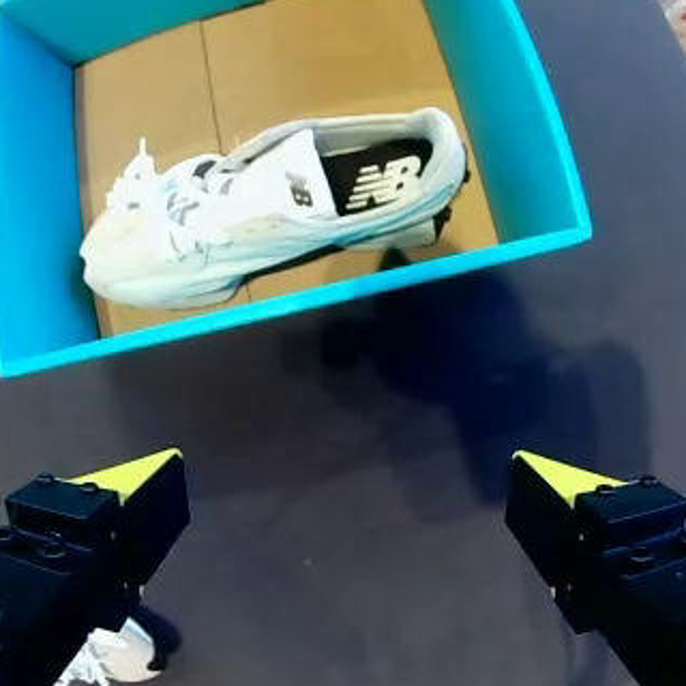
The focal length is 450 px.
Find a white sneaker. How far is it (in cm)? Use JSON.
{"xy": [311, 187], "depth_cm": 25.2}
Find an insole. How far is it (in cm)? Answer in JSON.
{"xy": [369, 176], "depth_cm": 31.7}
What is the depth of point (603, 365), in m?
0.363
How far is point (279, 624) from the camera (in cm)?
36.1
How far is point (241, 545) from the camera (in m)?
0.362
